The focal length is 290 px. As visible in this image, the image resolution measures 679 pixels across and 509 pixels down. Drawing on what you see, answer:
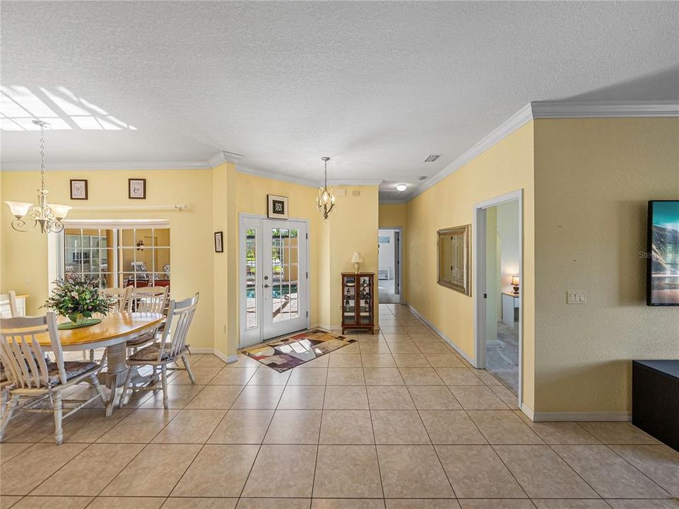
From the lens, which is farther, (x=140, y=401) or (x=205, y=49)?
(x=140, y=401)

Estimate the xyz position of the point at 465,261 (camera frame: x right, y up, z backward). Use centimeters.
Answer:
(174, -9, -408)

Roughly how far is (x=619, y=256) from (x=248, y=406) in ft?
12.2

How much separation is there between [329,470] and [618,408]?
2.64 m

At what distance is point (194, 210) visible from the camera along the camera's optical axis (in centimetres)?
439

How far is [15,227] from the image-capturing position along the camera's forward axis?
436 centimetres

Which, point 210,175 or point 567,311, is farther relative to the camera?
point 210,175

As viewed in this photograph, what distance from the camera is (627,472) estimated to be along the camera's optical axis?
205cm

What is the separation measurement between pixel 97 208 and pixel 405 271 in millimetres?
6546

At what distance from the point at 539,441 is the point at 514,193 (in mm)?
2200

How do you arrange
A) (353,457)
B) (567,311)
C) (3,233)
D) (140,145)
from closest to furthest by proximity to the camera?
(353,457) → (567,311) → (140,145) → (3,233)

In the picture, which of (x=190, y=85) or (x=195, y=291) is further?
(x=195, y=291)

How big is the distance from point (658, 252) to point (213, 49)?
12.6ft

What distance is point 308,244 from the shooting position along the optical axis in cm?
555

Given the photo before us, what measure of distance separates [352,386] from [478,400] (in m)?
1.32

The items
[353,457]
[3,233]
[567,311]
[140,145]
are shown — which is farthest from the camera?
[3,233]

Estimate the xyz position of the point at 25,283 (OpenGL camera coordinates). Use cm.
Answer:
(-469, -43, -439)

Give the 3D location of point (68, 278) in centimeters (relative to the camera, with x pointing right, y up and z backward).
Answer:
(-319, -29, -346)

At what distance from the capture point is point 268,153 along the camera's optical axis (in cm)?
394

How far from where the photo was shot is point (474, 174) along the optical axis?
3820 mm

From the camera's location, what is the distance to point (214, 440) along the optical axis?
2420mm

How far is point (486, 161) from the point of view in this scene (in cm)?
350

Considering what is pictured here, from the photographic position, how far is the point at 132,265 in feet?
15.2
